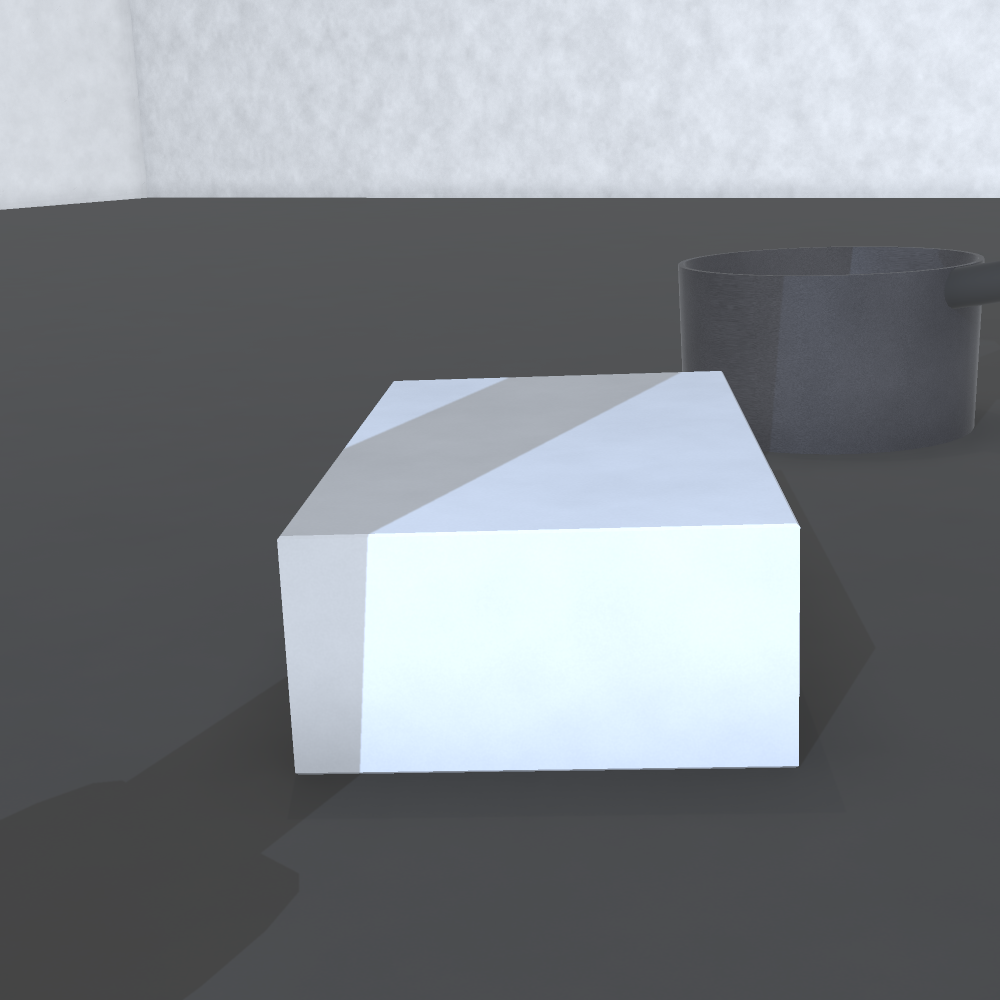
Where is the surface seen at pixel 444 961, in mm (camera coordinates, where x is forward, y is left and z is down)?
(345, 12, 103)

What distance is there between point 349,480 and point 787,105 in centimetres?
274.7

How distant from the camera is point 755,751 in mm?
437

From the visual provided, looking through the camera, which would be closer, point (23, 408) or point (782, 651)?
point (782, 651)

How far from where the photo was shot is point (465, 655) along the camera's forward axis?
43.5 centimetres

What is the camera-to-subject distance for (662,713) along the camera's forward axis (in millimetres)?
436

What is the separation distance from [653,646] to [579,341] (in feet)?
2.816

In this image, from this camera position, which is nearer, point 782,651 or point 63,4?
point 782,651

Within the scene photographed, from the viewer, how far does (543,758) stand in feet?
1.447

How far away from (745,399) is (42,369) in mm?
644

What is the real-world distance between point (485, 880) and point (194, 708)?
15.6 cm

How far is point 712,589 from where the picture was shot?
426 mm

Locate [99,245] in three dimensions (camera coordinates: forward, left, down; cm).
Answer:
(258.5, 66.8, -42.4)

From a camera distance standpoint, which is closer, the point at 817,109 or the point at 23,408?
the point at 23,408

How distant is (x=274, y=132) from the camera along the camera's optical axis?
3984 millimetres

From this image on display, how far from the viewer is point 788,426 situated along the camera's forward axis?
0.829 meters

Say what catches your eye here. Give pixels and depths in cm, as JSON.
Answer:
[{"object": "box", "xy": [545, 583], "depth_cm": 42.8}]

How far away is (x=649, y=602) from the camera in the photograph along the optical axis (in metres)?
0.428
